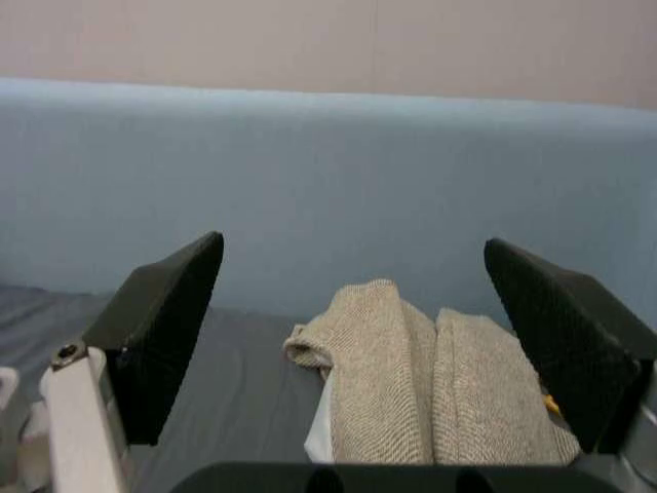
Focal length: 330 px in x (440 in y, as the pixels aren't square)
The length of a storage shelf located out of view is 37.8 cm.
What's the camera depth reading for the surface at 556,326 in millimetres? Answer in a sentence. The estimated depth of the surface at 556,326 from the camera is 93 mm.
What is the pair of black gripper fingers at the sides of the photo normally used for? Grasping and holding objects
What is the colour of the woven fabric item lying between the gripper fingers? The woven fabric item is beige.
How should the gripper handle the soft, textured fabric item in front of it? Pinch a fold gently and lift slowly
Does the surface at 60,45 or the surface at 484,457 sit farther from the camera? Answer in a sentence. Of the surface at 60,45 and the surface at 484,457, the camera is farther from the surface at 60,45.
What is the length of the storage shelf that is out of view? 37.8 cm
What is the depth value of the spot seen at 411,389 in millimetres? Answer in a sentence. The spot seen at 411,389 is at a depth of 377 mm.
